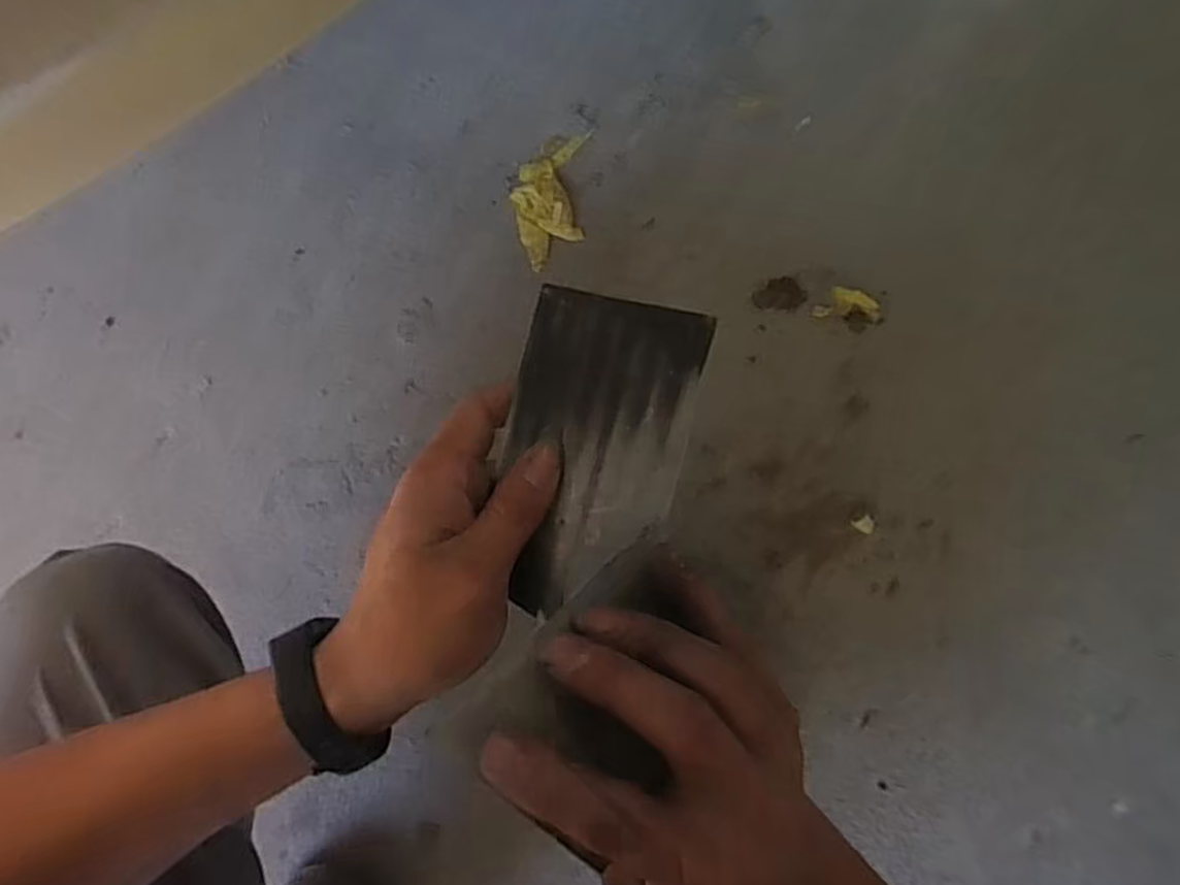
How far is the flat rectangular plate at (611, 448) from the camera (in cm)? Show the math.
Edge pixels: (625, 299), (546, 618)
True span ≈ 13.4 cm
Span in pixels = √((625 - 546)² + (618 - 299)²) = 329 px
Focal length ≈ 760 px
Distance = focal length · true span / span in pixels = 760 · 13.4 / 329 = 31.0 cm
